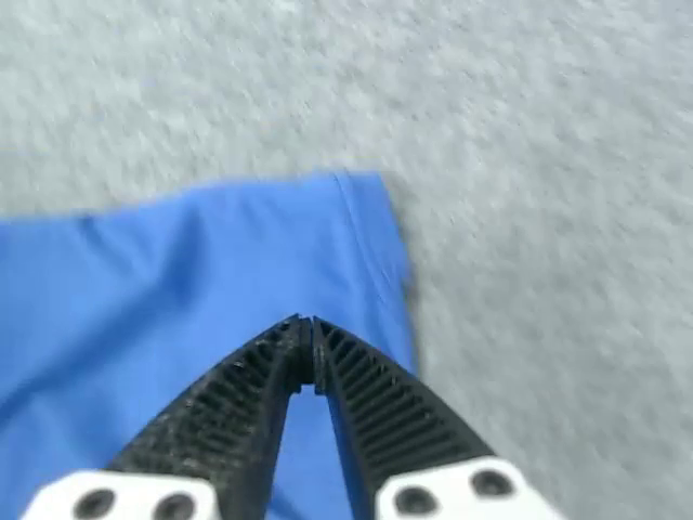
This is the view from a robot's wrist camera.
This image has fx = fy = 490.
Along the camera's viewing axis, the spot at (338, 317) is 25 cm out.
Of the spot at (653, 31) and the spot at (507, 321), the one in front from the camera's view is the spot at (507, 321).
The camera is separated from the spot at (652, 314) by 27 cm.
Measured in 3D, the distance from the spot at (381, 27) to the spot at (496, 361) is 20 cm.
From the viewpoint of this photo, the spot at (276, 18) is 29 cm away.
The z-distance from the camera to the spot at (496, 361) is 25 cm.
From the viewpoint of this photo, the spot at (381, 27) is 29 cm away.
